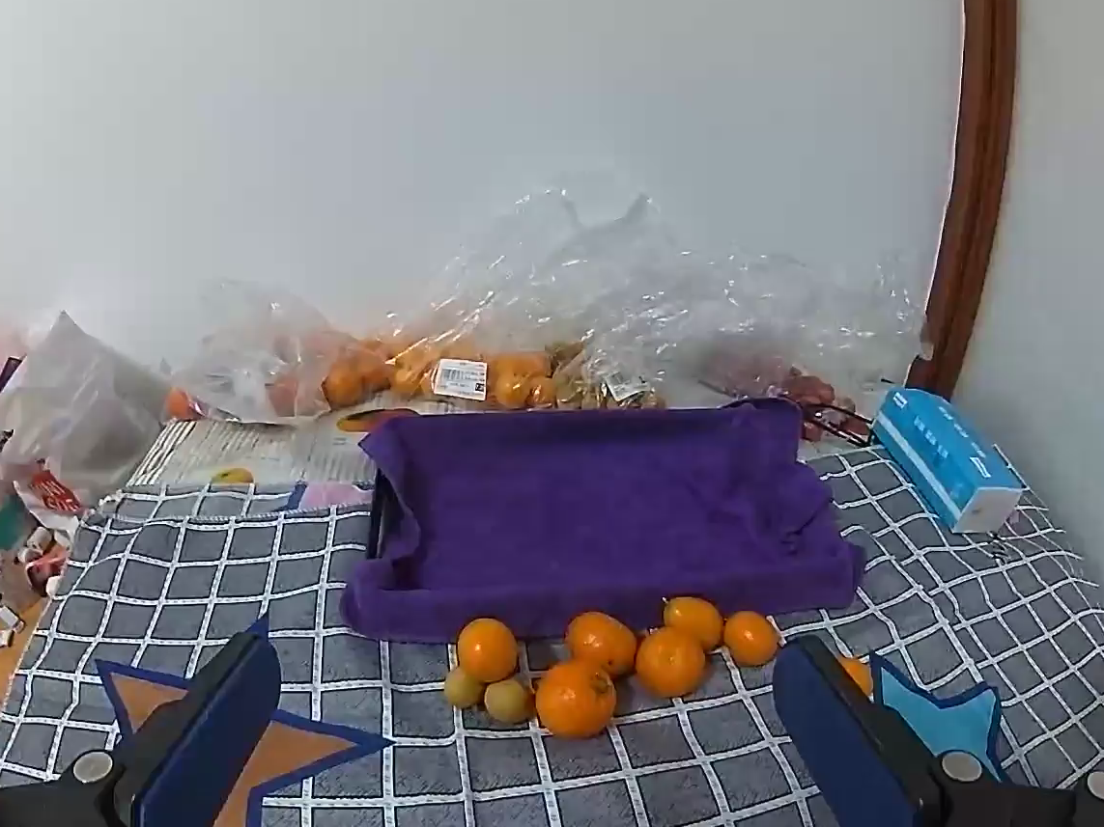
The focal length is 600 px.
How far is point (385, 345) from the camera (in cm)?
60.7
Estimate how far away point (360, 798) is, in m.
0.258
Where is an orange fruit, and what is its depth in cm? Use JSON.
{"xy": [593, 634], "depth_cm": 31.9}
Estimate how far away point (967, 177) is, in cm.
53.9
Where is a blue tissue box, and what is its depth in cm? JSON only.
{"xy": [963, 477], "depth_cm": 41.4}
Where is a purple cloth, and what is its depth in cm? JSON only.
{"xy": [534, 521], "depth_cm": 44.0}
